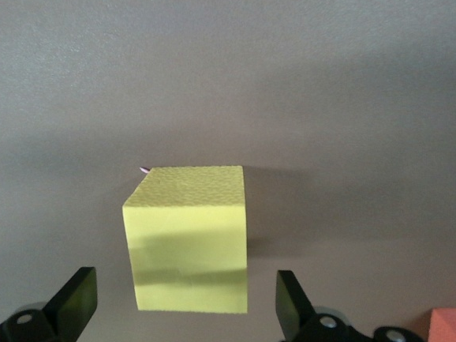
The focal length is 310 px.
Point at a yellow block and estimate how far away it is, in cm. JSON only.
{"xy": [188, 242], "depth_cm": 14.6}
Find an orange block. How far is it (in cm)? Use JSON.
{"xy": [442, 332], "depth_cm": 20.8}
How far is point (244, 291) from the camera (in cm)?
15.2
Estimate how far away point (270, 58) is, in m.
0.174
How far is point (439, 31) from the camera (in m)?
0.162
